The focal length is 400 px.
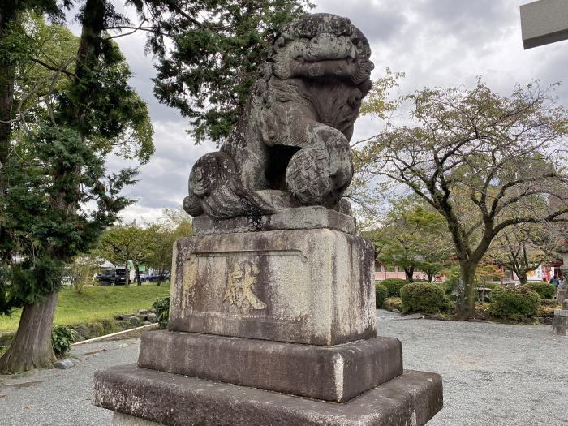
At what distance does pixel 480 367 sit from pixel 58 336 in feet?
27.2

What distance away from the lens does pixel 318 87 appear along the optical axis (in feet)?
8.74

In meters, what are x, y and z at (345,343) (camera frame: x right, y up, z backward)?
(0.32, -0.69, -2.13)

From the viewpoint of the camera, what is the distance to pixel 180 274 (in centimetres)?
265

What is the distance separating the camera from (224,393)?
201cm

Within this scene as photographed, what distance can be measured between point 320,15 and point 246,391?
2.28m

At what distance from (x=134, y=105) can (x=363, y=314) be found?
7028 mm

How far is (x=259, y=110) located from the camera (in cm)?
264

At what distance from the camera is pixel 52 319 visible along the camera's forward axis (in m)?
7.46

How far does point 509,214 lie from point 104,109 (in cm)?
1315

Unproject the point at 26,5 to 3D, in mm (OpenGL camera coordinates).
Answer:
(-3935, 3173, -6152)

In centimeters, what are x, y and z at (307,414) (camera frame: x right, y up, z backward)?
(10, -87, -175)

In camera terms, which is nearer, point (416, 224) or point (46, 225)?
point (46, 225)

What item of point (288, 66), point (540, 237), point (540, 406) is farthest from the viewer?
point (540, 237)

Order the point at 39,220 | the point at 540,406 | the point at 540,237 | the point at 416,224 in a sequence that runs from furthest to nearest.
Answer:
the point at 416,224
the point at 540,237
the point at 39,220
the point at 540,406

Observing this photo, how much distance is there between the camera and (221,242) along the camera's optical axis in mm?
2477

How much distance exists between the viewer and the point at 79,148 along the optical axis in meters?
6.52

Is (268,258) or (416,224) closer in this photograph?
(268,258)

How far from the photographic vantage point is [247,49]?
7457mm

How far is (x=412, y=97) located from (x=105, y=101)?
30.7 feet

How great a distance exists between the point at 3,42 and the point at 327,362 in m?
6.16

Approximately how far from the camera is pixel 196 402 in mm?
2045

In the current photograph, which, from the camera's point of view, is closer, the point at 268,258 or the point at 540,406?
the point at 268,258
